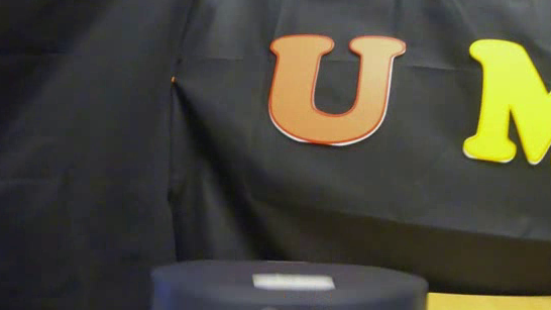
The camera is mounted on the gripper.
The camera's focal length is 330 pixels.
- What distance separates pixel <499, 12> from pixel <143, 50>? [centimeters] No need to be exact. Number only.
= 82
- Find the distance between pixel <491, 96> and the camera. [centimeters] No need to be exact. Number only.
= 50
- How far off is pixel <143, 50> from whoever took this picture? [centimeters] No need to be exact. Number only.
= 73
- Camera distance of pixel <499, 12>? [centimeters] No need to be exact. Number only.
= 48
- Estimate the camera's range to pixel <394, 74>. [centimeters] No need to be exact. Number only.
= 60
- Pixel <185, 203> or pixel <402, 140>, farther from camera?
= pixel <185, 203>
